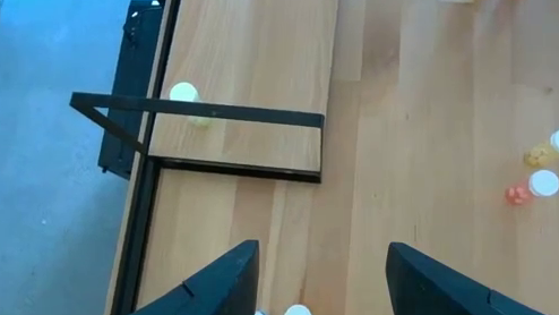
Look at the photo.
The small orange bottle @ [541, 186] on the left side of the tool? Nope
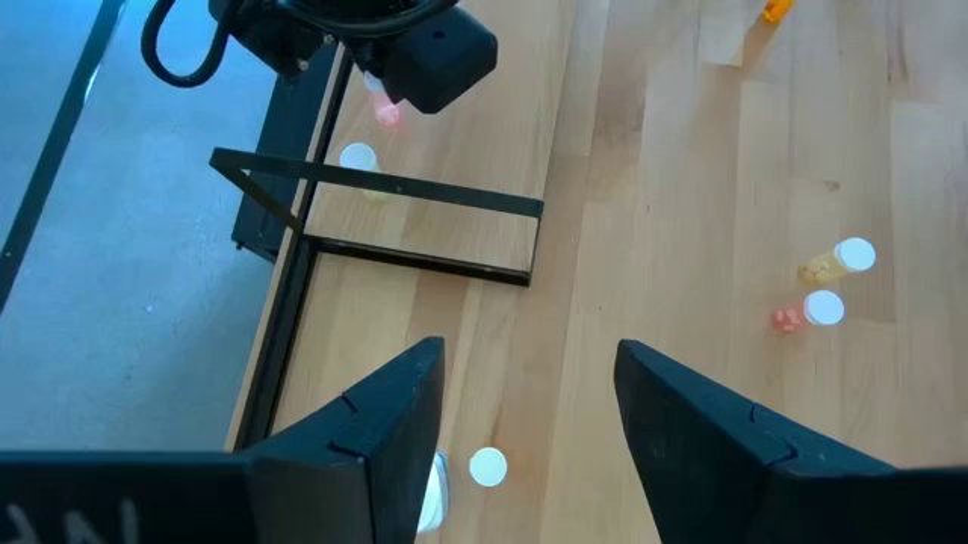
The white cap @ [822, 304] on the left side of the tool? Nope
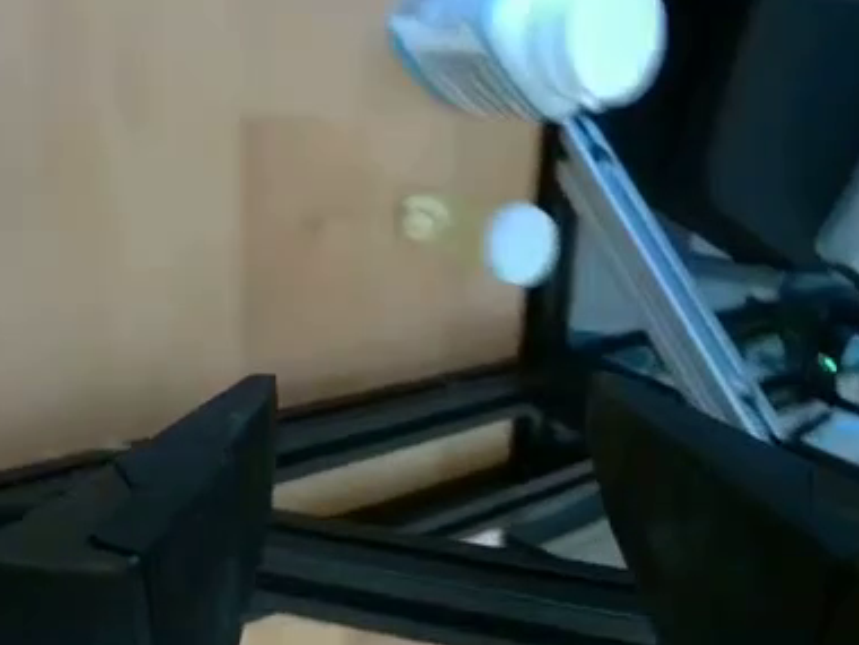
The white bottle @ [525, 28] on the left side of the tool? Nope
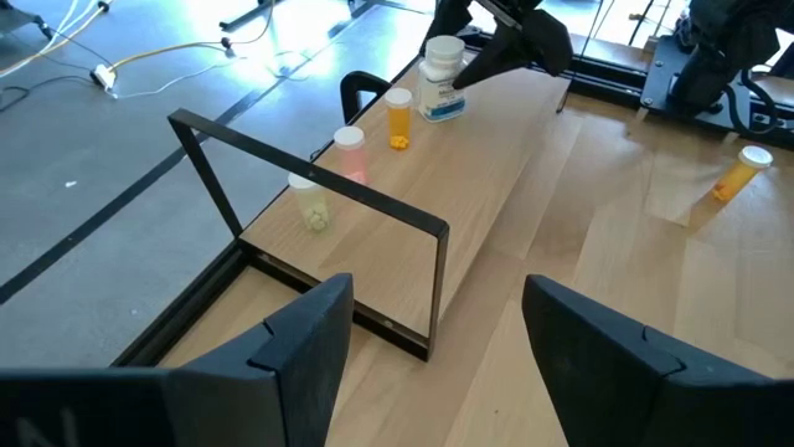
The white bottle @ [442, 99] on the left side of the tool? Nope
